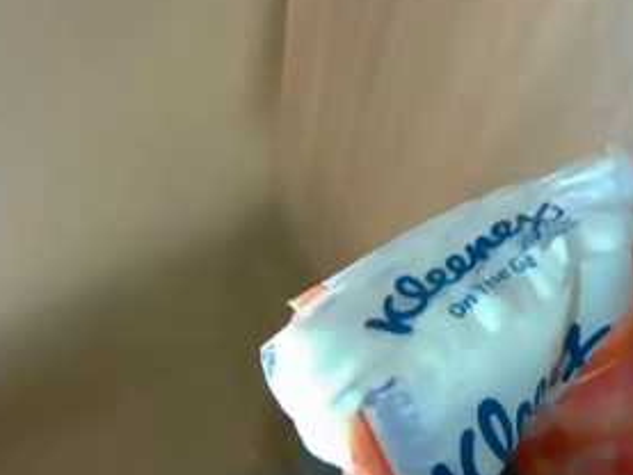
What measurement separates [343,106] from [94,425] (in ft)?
1.89

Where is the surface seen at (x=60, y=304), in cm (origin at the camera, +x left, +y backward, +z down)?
(26.6, -84.3, 7.0)

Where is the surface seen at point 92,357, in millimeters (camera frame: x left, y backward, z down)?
(251, -905, 136)

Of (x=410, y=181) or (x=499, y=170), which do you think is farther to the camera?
(x=410, y=181)

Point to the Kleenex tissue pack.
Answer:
(513,400)

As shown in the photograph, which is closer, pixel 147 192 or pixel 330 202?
pixel 330 202

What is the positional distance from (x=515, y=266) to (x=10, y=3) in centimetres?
36.2

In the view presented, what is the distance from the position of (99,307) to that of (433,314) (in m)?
0.88

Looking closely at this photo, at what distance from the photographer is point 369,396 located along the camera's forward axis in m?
0.07

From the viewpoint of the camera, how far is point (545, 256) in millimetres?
81

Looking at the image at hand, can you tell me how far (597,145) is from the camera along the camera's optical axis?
0.24 metres

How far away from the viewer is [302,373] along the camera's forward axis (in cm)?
7.9

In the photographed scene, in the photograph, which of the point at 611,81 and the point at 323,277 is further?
the point at 323,277

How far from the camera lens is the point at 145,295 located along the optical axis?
0.93 m

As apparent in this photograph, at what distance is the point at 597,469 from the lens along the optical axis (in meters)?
0.09

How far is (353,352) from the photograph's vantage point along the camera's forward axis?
0.08 m

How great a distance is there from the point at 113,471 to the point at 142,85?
1.715ft

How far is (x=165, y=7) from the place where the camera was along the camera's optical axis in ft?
1.44
